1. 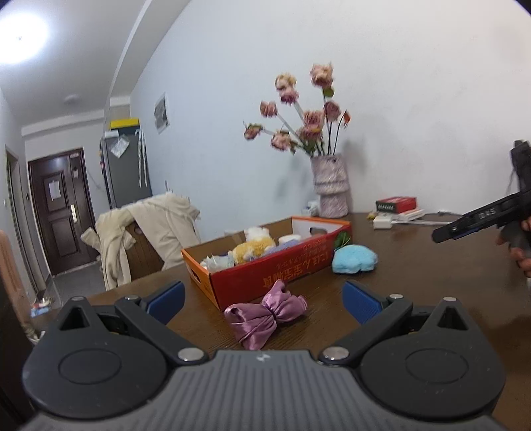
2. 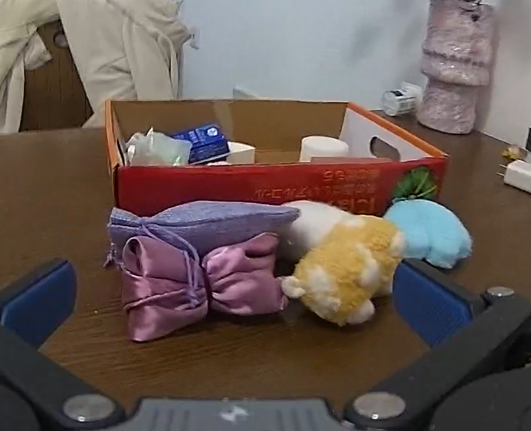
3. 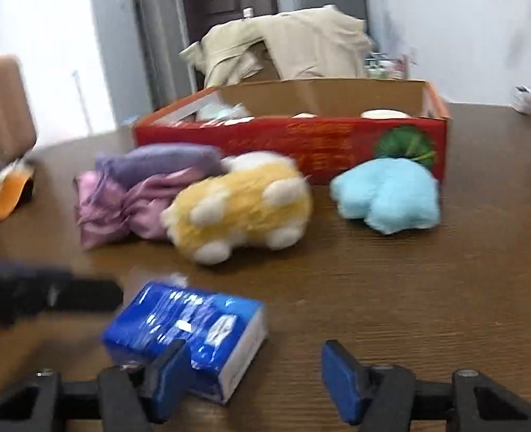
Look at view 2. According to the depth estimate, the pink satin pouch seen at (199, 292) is 0.306 metres from the camera.
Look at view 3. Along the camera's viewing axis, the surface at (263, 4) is 4.220 metres out.
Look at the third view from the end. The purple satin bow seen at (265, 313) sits 0.291 metres from the camera.
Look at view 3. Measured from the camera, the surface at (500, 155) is 0.417 metres away.
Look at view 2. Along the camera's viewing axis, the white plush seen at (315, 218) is 0.383 metres out.
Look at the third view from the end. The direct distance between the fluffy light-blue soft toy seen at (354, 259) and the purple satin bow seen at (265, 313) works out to 0.216 metres.
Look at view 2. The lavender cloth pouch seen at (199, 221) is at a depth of 0.331 metres.
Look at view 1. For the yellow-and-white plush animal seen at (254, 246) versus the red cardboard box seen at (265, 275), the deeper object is the yellow-and-white plush animal.
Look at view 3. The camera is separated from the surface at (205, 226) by 0.255 metres.
